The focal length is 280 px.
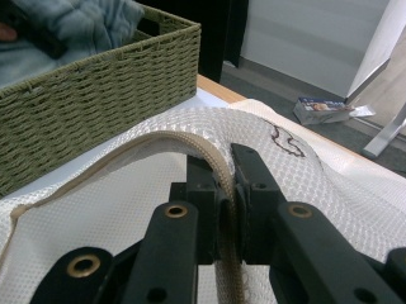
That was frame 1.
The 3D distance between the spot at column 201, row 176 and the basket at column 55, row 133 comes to 29 centimeters.
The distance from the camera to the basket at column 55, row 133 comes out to 32 centimeters.
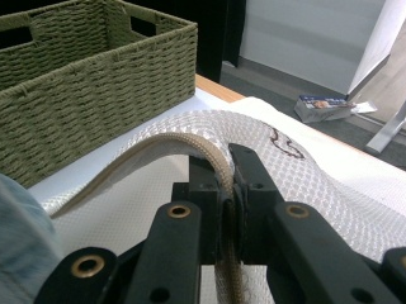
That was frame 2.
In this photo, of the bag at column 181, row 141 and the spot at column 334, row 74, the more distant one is the spot at column 334, row 74.
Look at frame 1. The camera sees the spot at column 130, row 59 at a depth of 34 centimeters.
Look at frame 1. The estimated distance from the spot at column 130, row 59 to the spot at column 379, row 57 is 185 centimeters.
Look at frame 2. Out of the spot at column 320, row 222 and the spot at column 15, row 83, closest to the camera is the spot at column 320, row 222.
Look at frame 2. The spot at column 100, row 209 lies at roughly 23 centimeters from the camera.
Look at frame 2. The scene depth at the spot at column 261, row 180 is 8 centimeters.
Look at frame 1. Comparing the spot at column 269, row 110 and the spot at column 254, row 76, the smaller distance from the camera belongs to the spot at column 269, row 110.
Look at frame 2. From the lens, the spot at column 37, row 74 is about 50 centimeters away.
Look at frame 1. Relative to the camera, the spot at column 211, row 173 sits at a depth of 9 centimeters.
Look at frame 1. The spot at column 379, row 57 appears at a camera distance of 170 centimeters.
